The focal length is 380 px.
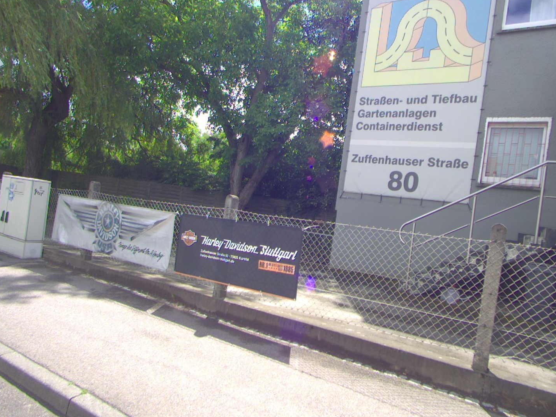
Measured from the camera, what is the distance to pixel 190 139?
23.5 meters

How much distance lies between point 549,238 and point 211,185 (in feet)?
46.9

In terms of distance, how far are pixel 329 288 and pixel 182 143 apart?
60.9 ft

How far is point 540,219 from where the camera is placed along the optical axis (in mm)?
5936

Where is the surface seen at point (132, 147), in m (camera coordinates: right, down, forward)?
(-7.73, -3.13, 21.22)

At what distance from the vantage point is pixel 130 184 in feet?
64.9

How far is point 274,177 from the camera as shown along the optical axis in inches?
755

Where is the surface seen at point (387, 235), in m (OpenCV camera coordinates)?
(2.62, 0.62, 9.05)

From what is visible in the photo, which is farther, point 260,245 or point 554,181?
point 554,181

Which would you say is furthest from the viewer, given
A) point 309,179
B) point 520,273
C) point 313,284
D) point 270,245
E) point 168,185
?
point 168,185

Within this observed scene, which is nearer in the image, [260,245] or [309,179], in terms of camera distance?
[260,245]

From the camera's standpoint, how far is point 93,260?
6.96m

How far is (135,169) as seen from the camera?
2210 cm

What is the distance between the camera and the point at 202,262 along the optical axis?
5.14 metres

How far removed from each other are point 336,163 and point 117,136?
9786 millimetres

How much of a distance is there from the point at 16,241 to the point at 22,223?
34cm

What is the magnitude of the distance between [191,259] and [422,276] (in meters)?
4.26

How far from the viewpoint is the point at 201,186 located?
702 inches

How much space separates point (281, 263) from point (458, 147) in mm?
5882

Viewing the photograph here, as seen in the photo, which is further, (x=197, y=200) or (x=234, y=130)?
(x=197, y=200)

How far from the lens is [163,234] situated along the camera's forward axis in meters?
5.60

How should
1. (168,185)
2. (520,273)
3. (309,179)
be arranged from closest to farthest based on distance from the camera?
1. (520,273)
2. (309,179)
3. (168,185)

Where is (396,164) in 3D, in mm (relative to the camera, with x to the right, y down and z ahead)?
(2845, -1016, 9108)
